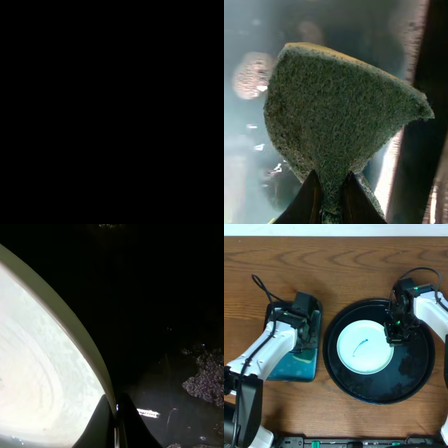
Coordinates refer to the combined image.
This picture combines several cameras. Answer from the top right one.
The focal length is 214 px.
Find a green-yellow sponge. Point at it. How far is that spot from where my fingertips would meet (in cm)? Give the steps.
Where the fingertips would meet: at (329, 181), depth ≈ 9.5 cm
Green-yellow sponge: at (336, 119), depth ≈ 8.8 cm
Forward = object depth - fingertip depth = 8.8 - 9.5 = -0.7 cm
Right of the fingertips ≈ 0.3 cm
Down from the fingertips ≈ -2.8 cm
Total distance = √(forward² + right² + down²) = √((-0.7)² + 0.3² + (-2.8)²) = 2.9 cm
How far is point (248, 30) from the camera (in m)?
0.11
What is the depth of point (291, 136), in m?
0.09
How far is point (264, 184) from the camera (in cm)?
13.3
